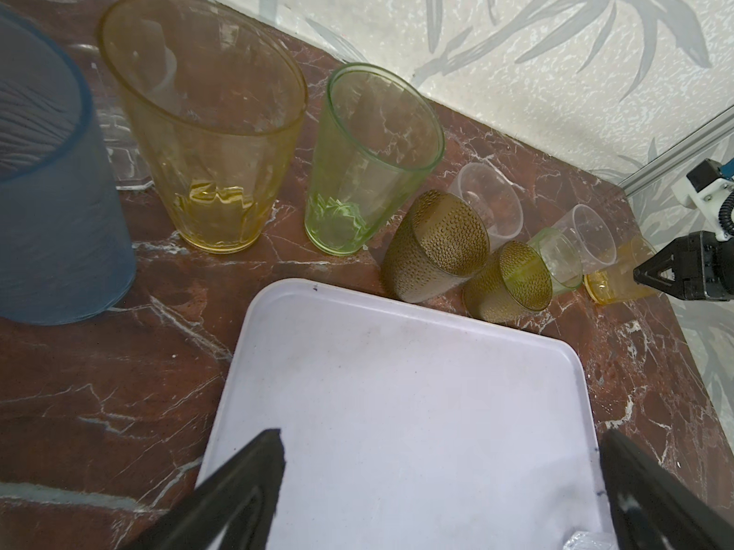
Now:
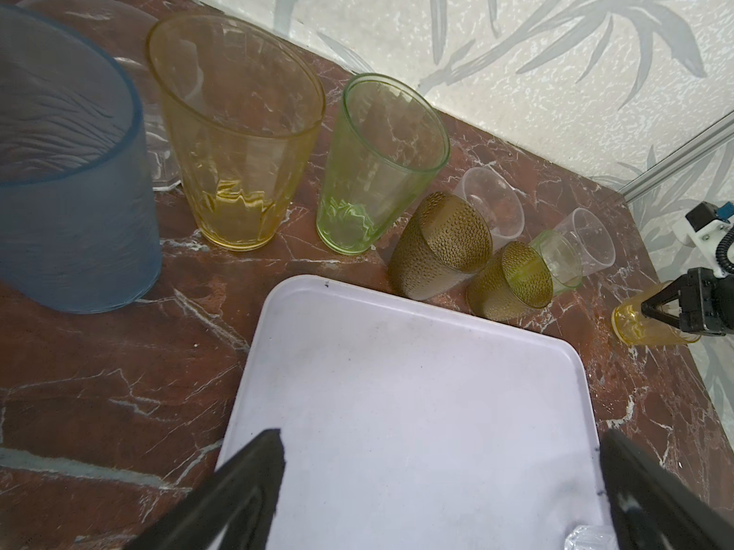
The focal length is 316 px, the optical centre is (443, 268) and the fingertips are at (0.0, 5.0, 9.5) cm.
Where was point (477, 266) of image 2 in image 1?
[474, 268]
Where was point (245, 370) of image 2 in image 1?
[227, 381]
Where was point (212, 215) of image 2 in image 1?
[187, 217]
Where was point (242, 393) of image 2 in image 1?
[224, 406]
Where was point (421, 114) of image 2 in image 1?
[414, 106]
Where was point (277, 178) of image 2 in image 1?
[257, 177]
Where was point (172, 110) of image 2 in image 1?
[131, 103]
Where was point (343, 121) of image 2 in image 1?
[328, 115]
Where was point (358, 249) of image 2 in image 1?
[349, 249]
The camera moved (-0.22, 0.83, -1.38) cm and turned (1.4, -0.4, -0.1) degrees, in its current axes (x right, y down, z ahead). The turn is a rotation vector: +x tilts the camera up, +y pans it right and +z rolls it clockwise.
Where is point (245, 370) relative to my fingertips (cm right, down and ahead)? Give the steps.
Same point in image 1: (227, 381)
Lens distortion: small
Without the rotation = (227, 381) rotated by (-1.4, 0.4, 0.1) degrees = (228, 389)
Shift in y = 389 − 370 = 19 px
Pixels from centre = 389 − 268 = 121 px
Depth = (focal length × move down − pixels from centre × move ahead) / shift = (316 × 0.83 − 121 × (-1.38)) / 19 = (262.28 − (-166.98)) / 19 = 429.26 / 19 = 22.6 cm
Right of the camera ≈ -14.2 cm
Down from the camera ≈ 6.8 cm
From the fingertips = (right, down, depth) − fingertips = (-14.2, 6.8, 22.6) − (0.0, 5.0, 9.5) = (-14.2, 1.8, 13.1) cm
Is that point where the fingertips would close? no
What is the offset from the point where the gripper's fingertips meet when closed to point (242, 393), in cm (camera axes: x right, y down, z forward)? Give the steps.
Same point in image 1: (224, 406)
Lens distortion: small
Without the rotation = (224, 406) rotated by (-1.4, 0.4, 0.1) degrees = (225, 414)
Shift in y = 414 − 393 = 21 px
Pixels from centre = 414 − 268 = 146 px
Depth = (focal length × move down − pixels from centre × move ahead) / shift = (316 × 0.83 − 146 × (-1.38)) / 21 = (262.28 − (-201.48)) / 21 = 463.76 / 21 = 22.1 cm
Right of the camera ≈ -14.1 cm
Down from the camera ≈ 8.1 cm
From the fingertips = (right, down, depth) − fingertips = (-14.1, 8.1, 22.1) − (0.0, 5.0, 9.5) = (-14.1, 3.1, 12.6) cm
Is that point where the fingertips would close? no
